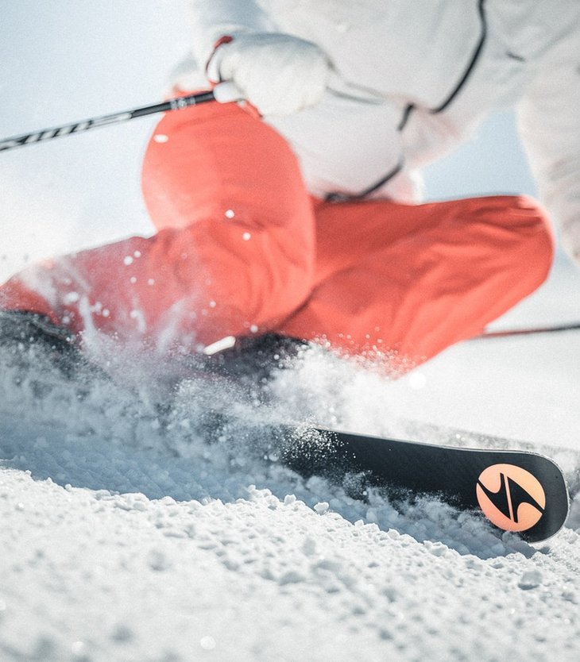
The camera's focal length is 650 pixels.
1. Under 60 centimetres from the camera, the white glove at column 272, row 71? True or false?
False
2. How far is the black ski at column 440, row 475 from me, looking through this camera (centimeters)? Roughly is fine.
81
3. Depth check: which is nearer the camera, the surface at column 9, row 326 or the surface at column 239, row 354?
surface at column 9, row 326
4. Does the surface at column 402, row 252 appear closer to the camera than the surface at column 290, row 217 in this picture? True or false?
False
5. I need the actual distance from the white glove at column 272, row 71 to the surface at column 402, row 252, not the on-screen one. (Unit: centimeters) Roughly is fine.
41
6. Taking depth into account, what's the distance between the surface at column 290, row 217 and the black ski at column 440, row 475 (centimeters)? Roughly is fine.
50
